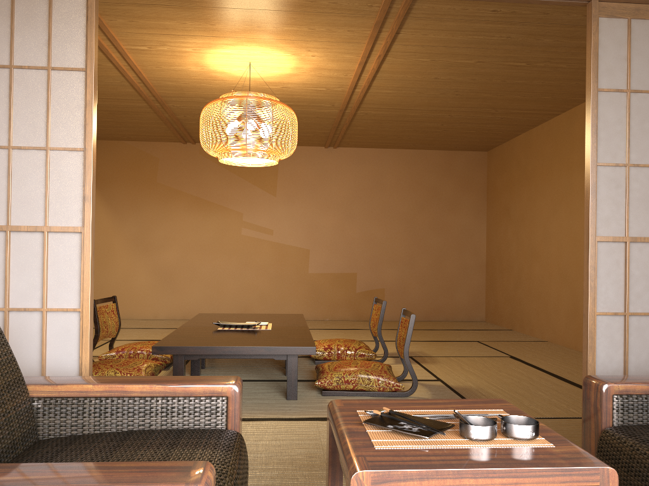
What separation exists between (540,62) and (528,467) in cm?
415

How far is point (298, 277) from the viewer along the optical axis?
8.04 meters

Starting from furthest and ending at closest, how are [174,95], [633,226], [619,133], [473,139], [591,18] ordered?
[473,139] > [174,95] > [619,133] > [633,226] > [591,18]

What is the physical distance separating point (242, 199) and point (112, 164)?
186 centimetres

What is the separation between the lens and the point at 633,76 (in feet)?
10.4

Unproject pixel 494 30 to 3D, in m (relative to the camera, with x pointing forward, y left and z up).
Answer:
(3.89, -1.18, 1.55)

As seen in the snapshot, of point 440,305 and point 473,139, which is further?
point 440,305

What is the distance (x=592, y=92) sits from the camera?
2.20m

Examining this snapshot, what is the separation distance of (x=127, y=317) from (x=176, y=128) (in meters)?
2.74

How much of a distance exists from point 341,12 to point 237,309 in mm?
5107

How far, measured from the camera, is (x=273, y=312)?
801 centimetres

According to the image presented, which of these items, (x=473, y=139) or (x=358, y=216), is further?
(x=358, y=216)

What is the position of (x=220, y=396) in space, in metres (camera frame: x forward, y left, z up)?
(1.68, 0.31, -0.43)

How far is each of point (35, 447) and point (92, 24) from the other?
1465 millimetres

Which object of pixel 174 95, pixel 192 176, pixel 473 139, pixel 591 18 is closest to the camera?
pixel 591 18

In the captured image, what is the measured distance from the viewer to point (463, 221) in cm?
823

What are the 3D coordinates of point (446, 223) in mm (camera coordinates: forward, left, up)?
(8211, -1783, 447)

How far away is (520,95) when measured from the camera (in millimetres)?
5414

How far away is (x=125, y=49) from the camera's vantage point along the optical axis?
14.3 feet

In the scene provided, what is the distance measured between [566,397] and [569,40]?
2.52 m

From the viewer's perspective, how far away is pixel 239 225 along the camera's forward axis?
26.2ft

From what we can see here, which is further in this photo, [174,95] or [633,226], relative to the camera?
[174,95]

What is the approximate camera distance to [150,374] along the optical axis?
3.75 meters
